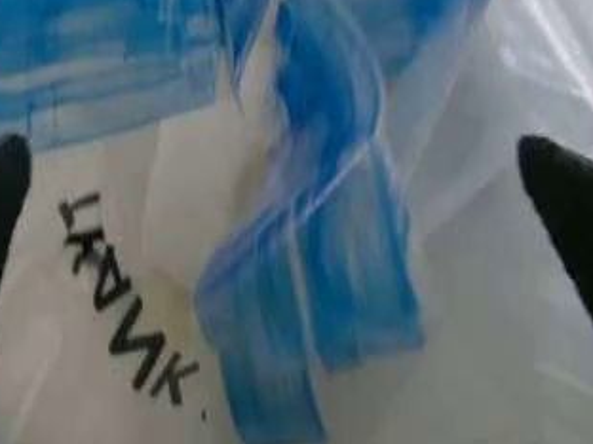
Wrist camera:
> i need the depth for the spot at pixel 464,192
~29.4 cm
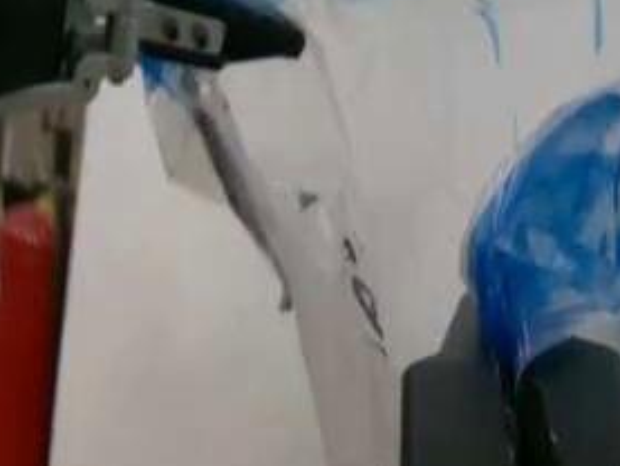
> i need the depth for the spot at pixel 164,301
~80.5 cm
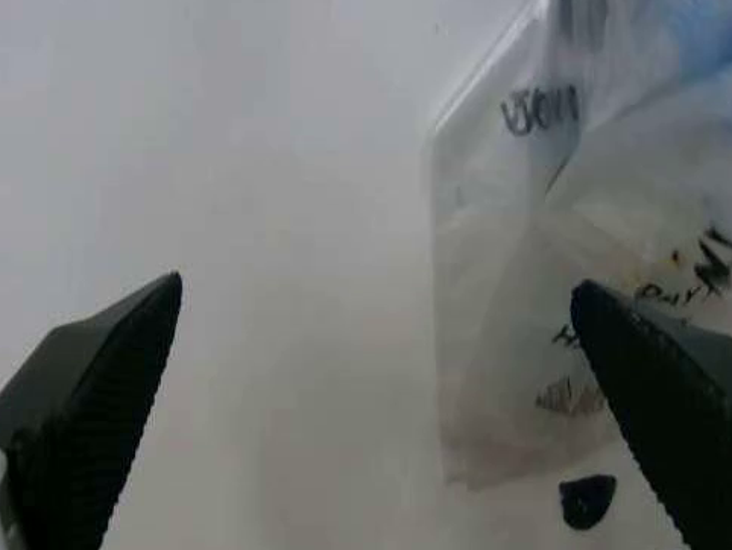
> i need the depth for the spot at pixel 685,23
~44.4 cm
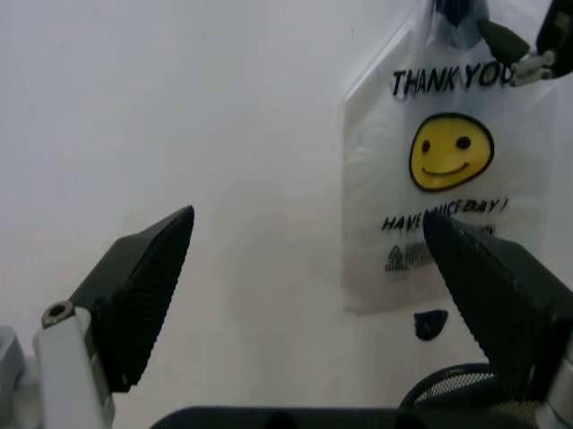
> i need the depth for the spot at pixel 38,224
~37.8 cm
